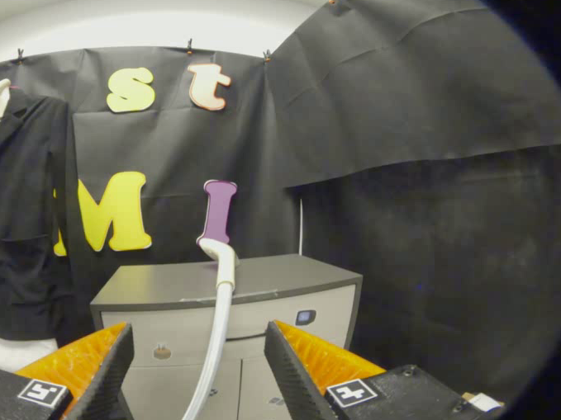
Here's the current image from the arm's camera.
<question>Is the spot at pixel column 196, row 274 nearer than 200 mm to the camera or not? Reply YES or NO.</question>
<answer>NO.</answer>
<question>Estimate the distance between the camera and the grey cabinet near column 245, row 285. [mm]</question>
<answer>485 mm.</answer>
<question>From the camera's point of view, is the spot at pixel column 202, row 190 more than 2000 mm away? Reply YES or NO.</question>
<answer>NO.</answer>
<question>The spot at pixel column 375, row 103 nearer to the lens than the spot at pixel column 225, row 187? Reply YES or NO.</question>
<answer>YES.</answer>
<question>Is the spot at pixel column 308, row 194 nearer to the camera than the spot at pixel column 68, row 195, or the other way round?</question>
<answer>The spot at pixel column 68, row 195.</answer>
<question>Can you measure the grey cabinet near column 245, row 285 to the spot at pixel column 375, row 103, in mm?</question>
<answer>605 mm.</answer>
<question>Depth to the spot at pixel column 311, row 122, please. [mm]</question>
<answer>864 mm.</answer>
